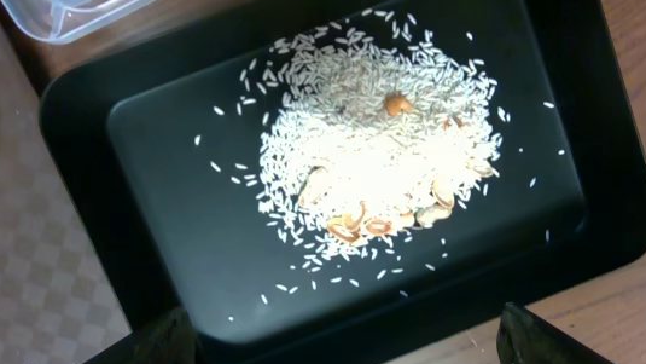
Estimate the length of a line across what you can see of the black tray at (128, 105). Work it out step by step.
Physical size ~ 27.0 cm
Edges: (103, 262), (618, 72)
Apparent size = sqrt((618 - 103)**2 + (262 - 72)**2) = 549 px
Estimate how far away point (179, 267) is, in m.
0.225
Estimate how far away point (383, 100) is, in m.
0.220
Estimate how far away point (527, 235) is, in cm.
23.8
